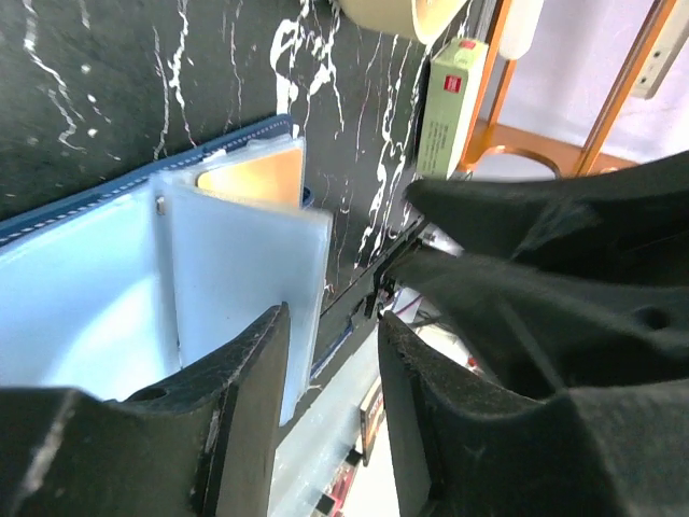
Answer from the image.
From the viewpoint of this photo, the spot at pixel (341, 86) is two hundred thirty-four millimetres away.
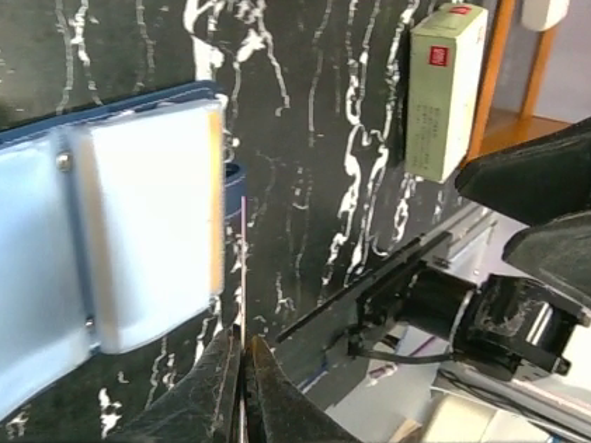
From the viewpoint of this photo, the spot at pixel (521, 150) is two hundred seventeen millimetres away.
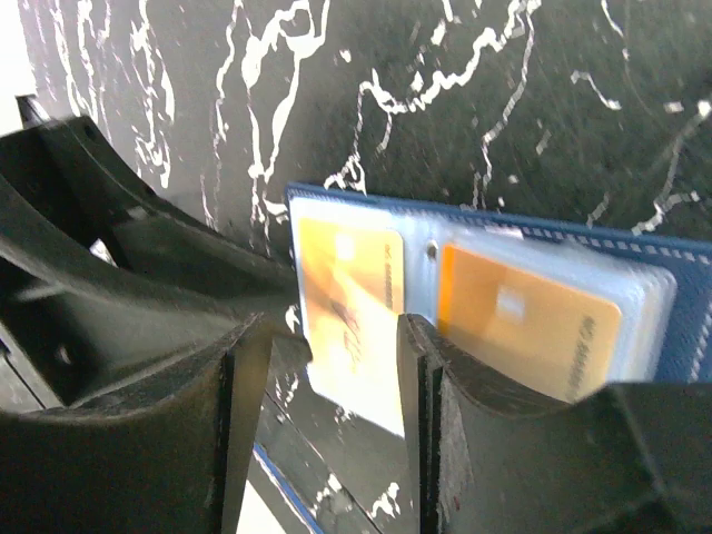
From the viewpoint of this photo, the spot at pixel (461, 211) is one hundred thirty-nine millimetres away.
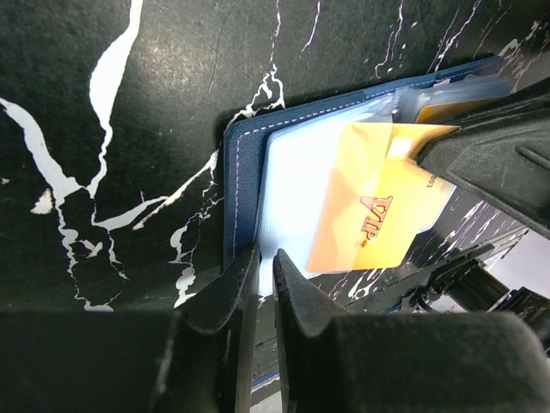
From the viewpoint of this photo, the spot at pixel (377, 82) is one hundred twenty-nine millimetres away.
